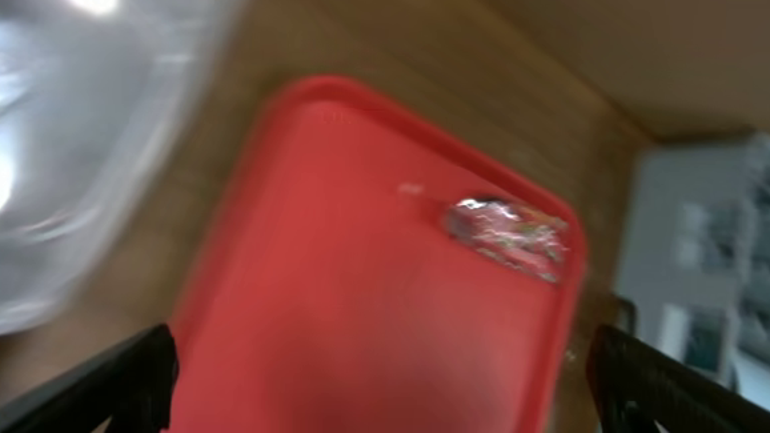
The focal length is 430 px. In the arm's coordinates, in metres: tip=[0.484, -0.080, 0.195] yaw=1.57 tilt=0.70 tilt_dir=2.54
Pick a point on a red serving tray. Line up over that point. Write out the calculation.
Red serving tray: at (356, 328)
Spot straight below the gripper: (247, 274)
Error right in the image ≈ 0.076 m
Error up in the image ≈ -0.040 m
Image right, in the arm's axes = (cos(yaw), sin(yaw)) = (cos(1.57), sin(1.57)) = (0.001, 1.000)
Image up, in the arm's axes = (-sin(yaw), cos(yaw)) = (-1.000, 0.001)
Move = error right × image right + error up × image up = 0.076 × (0.001, 1.000) + (-0.040) × (-1.000, 0.001) = (0.040, 0.076) m
Goal = tip + move = (0.484, -0.080) + (0.040, 0.076) = (0.524, -0.004) m
Distance to move = √(0.040² + 0.076²) = 0.086 m
Lined up before the move (within 0.02 m)? 0.086 ≥ 0.02, so no
